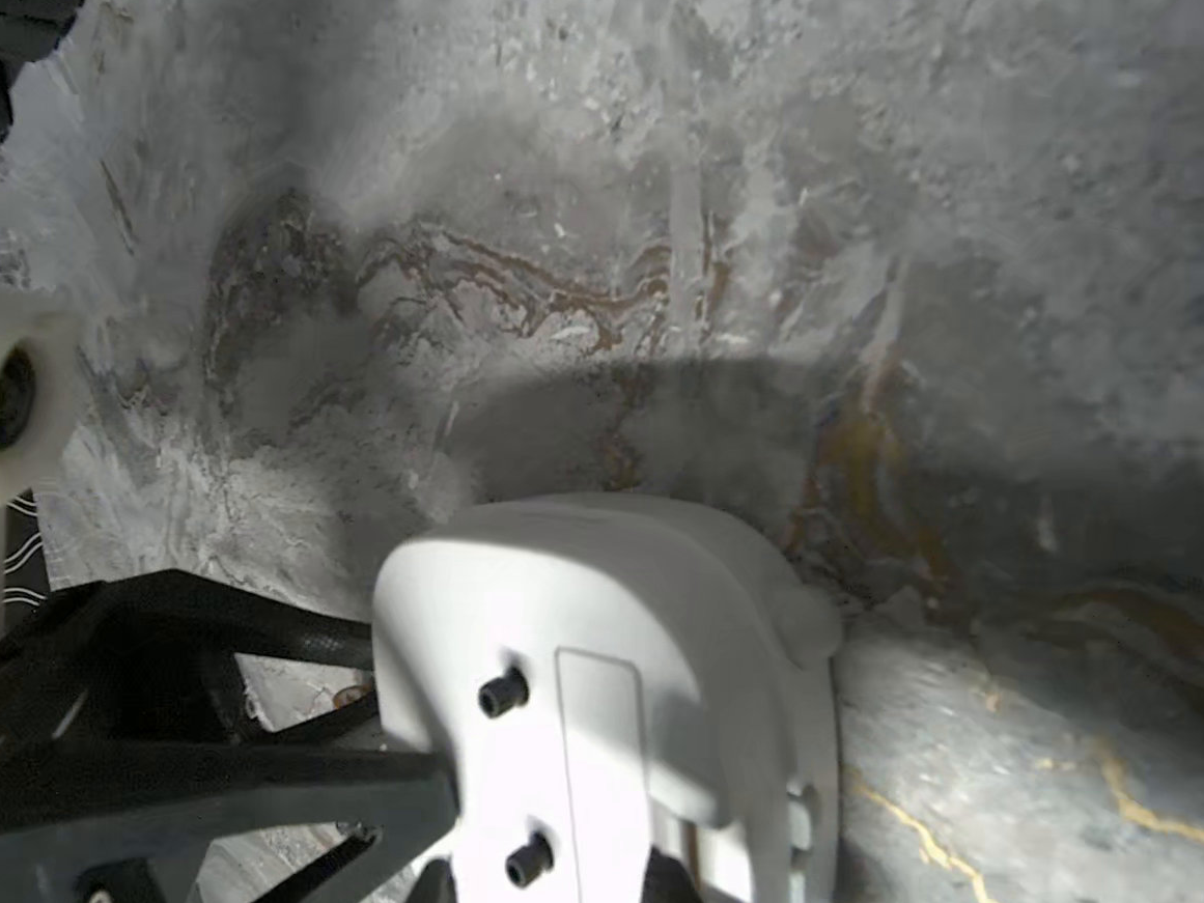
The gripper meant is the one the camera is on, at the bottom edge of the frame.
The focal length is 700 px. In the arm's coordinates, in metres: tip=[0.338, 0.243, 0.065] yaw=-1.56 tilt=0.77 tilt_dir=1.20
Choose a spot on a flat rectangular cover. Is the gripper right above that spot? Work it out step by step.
Flat rectangular cover: pixel (598, 757)
Going straight down, the gripper lands at: (635, 839)
Error right in the image ≈ -0.008 m
Error up in the image ≈ 0.011 m
Image right, in the arm's axes = (cos(yaw), sin(yaw)) = (cos(-1.56), sin(-1.56)) = (0.011, -1.000)
Image up, in the arm's axes = (-sin(yaw), cos(yaw)) = (1.000, 0.011)
Move = error right × image right + error up × image up = -0.008 × (0.011, -1.000) + 0.011 × (1.000, 0.011) = (0.011, 0.008) m
Target = tip + move = (0.338, 0.243) + (0.011, 0.008) = (0.349, 0.251) m
Distance to move = √(0.011² + 0.008²) = 0.014 m
Lined up (within 0.02 m)? 0.014 < 0.02, so yes
